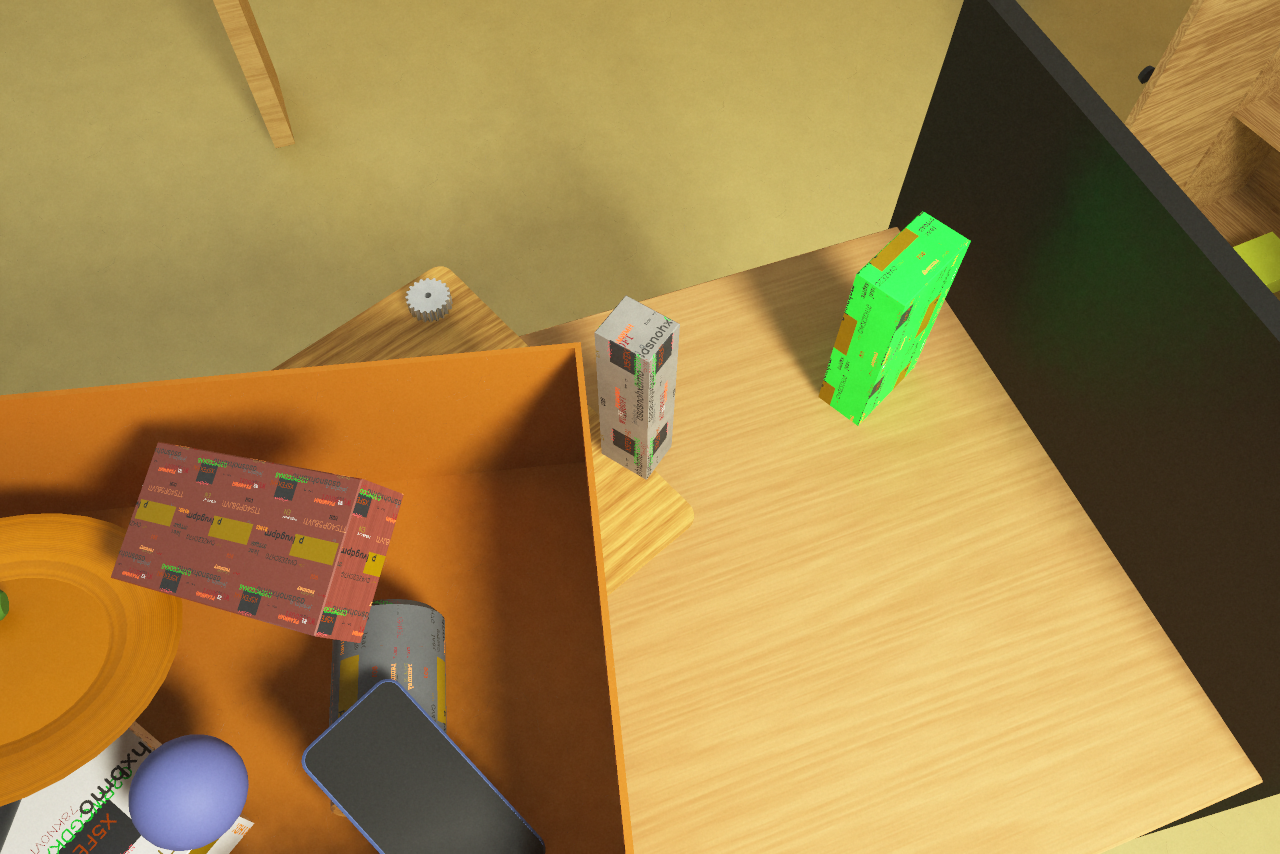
Input: How far does the camera sit from the spot at pixel (215, 605)? Tell me briefly.
Output: About 22.5in.
Input: Is the separation between the spot at pixel (1006, 332) and the camera under 26in?
Output: nope
Input: What's the camera's distance to the ball at pixel (188, 792)? Answer in a sentence.
Output: That's 22.4in.
Input: The spot at pixel (249, 628) vs the box at pixel (260, 539), which is nearer the lens? Answer in a sentence.
Output: Pretty sure it's the box at pixel (260, 539).
Input: Report the depth value at the spot at pixel (798, 281). Tell me briefly.
Output: Close to 36.4in.
Input: The spot at pixel (135, 424) and the spot at pixel (360, 121): how much farther off is the second one? Tell me briefly.
Output: About 54.8in further away.
